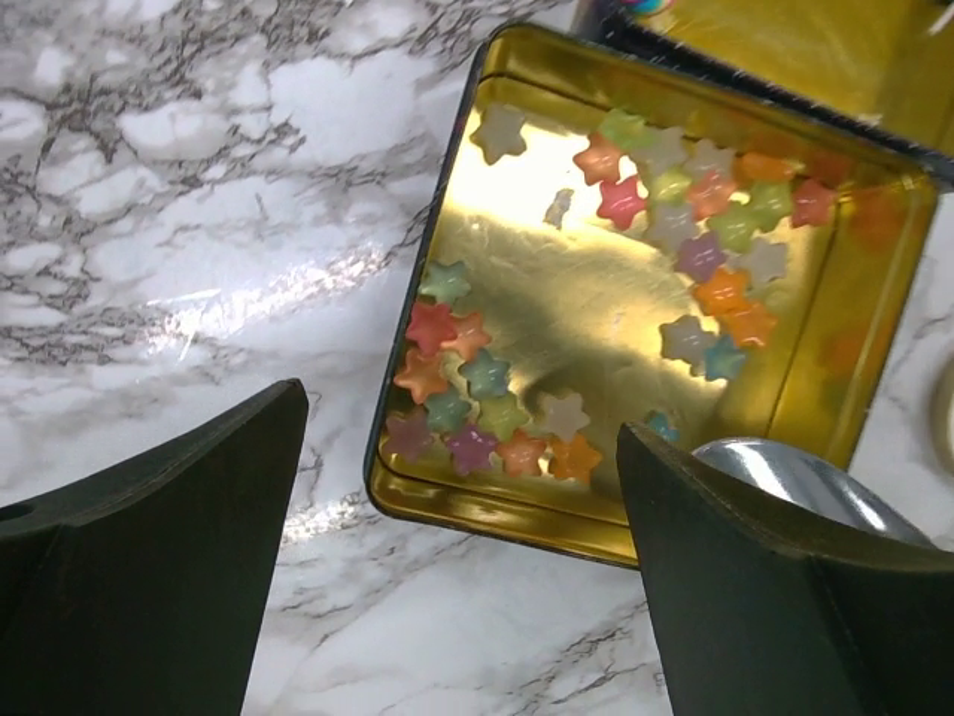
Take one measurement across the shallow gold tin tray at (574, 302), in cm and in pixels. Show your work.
True span ≈ 17.0 cm
Edges: (571, 552), (719, 90)
Apparent span = √((719 - 571)² + (552 - 90)²) = 485 px
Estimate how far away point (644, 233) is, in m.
0.24
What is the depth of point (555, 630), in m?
0.27
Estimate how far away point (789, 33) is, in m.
0.24
